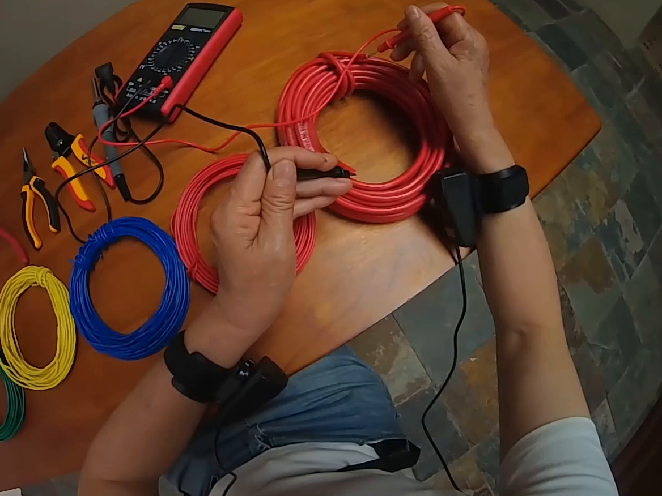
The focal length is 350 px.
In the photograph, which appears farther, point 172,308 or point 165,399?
point 172,308

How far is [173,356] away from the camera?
8.82 inches

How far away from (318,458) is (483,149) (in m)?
0.37

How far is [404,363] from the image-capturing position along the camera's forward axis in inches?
40.38

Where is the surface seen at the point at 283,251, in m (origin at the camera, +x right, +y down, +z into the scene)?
(-0.029, 0.002, 0.211)

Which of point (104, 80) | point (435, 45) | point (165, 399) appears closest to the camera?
point (165, 399)

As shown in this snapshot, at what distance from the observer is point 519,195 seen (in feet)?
0.90

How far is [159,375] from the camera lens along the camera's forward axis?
0.23 metres

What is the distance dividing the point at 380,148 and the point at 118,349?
1.064 feet

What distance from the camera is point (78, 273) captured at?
0.29 m

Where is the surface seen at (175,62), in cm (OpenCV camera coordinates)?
(-17.4, -21.5, 33.1)

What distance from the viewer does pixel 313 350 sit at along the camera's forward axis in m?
0.30

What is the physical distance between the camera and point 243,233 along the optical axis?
207mm

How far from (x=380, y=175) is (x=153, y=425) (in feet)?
0.98

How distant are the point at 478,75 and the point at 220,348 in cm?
29.3

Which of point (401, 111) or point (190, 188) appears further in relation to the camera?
point (401, 111)

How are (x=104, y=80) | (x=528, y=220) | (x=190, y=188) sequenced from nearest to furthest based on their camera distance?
(x=528, y=220), (x=190, y=188), (x=104, y=80)

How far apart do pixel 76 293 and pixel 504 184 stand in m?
0.42

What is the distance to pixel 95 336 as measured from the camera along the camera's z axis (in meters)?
0.28

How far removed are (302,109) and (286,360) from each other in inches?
9.13

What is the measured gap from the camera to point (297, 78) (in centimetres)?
32.3

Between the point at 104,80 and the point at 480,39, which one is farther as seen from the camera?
the point at 104,80

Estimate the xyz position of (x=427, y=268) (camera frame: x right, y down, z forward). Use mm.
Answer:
(91, 20, 321)
